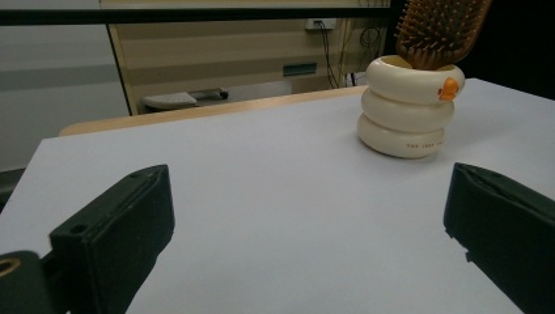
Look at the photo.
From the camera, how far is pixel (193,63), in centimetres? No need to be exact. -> It's 136 centimetres away.
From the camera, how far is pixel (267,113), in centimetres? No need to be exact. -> It's about 44 centimetres away.
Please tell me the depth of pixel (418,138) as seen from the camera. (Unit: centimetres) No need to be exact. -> Roughly 31 centimetres from the viewpoint.
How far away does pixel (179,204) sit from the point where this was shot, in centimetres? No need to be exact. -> Roughly 25 centimetres from the viewpoint.
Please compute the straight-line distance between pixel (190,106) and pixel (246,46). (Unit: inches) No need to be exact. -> 27 inches
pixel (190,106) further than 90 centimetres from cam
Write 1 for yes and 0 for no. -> 1
